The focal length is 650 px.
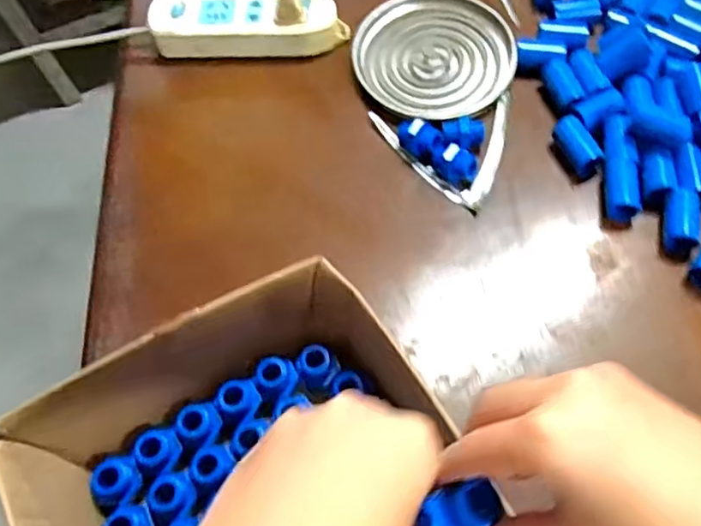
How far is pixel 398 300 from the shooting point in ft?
1.591

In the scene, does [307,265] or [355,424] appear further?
[307,265]

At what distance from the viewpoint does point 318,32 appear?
0.584 meters

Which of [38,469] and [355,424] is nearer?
[355,424]

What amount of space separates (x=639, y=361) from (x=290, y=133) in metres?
0.336

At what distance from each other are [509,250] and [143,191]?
29.9cm

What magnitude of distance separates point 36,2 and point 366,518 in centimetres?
164.6

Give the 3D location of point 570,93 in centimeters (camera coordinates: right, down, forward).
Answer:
(19.1, -14.7, 53.9)

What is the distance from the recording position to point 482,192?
0.524 meters

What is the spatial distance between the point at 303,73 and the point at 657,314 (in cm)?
36.1

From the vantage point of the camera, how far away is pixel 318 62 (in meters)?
0.581

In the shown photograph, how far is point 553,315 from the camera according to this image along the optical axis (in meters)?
0.474

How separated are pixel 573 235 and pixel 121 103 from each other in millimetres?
409

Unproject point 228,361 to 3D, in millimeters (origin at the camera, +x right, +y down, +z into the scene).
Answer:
(-76, 62, 430)

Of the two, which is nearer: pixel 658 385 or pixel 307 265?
pixel 307 265

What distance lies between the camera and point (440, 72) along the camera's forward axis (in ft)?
1.885

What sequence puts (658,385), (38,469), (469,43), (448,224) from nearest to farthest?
(38,469), (658,385), (448,224), (469,43)

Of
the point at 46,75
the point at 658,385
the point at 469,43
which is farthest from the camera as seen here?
the point at 46,75

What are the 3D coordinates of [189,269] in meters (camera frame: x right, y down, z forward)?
(-0.120, 0.004, 0.511)

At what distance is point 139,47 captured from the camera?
608 mm

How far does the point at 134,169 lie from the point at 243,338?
218 mm

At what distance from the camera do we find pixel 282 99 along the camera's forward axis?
573 mm

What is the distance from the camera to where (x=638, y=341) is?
0.459 m
